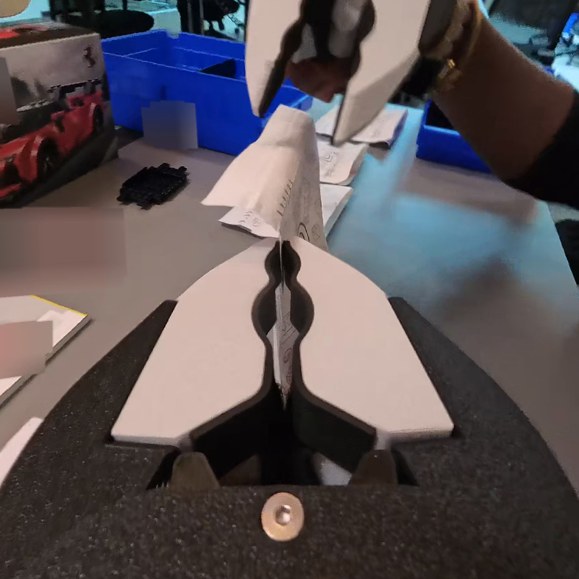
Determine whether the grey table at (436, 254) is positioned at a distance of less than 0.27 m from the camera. no
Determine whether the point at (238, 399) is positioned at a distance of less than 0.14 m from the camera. yes
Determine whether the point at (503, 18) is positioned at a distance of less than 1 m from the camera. no
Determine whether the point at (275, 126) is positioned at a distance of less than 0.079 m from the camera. no
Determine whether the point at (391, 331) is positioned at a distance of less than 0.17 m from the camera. yes
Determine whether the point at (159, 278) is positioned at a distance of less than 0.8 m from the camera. yes
